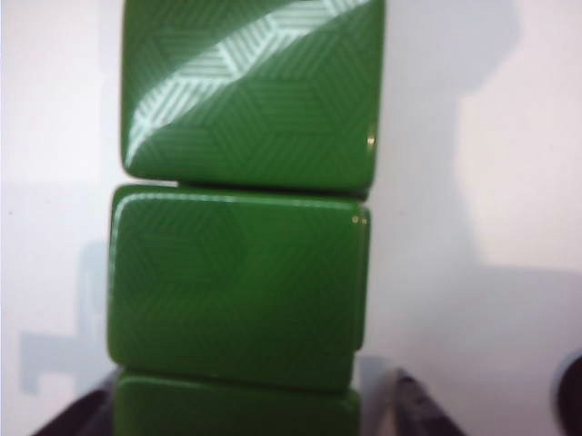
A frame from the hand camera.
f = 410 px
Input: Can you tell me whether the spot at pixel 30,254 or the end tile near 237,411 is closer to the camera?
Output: the end tile near 237,411
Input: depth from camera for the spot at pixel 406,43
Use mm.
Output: 105 mm
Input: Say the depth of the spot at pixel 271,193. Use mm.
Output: 68 mm
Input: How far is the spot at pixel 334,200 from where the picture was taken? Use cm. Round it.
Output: 7 cm
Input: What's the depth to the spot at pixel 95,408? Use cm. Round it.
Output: 8 cm
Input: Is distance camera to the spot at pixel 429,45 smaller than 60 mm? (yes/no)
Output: no
